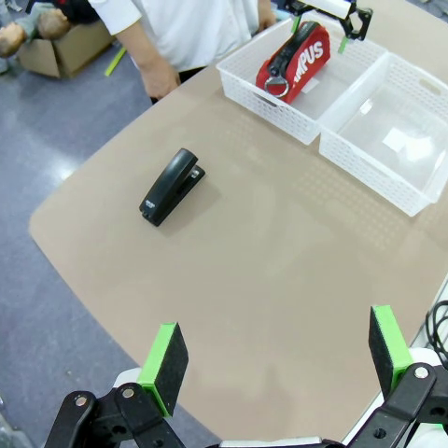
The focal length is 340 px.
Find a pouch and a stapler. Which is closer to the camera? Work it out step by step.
Pouch: pixel (296, 58), depth ~ 54.1 cm
Stapler: pixel (171, 185), depth ~ 48.1 cm
Depths: 48.1 < 54.1
Closer: stapler
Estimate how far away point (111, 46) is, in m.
2.104
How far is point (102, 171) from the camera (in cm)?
55.2
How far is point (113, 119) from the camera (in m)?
1.793
